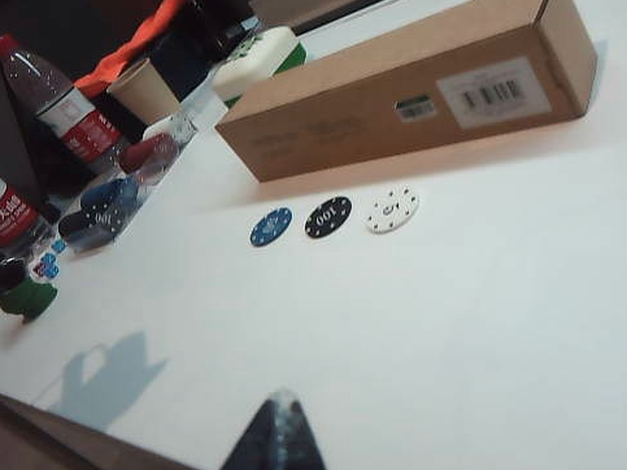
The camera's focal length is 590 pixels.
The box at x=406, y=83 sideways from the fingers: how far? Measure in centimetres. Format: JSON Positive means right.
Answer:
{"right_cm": 4.8}
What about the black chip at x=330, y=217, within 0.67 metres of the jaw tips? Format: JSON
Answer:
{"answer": true}
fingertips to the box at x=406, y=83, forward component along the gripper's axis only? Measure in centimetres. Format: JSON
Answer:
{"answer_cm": 29.3}
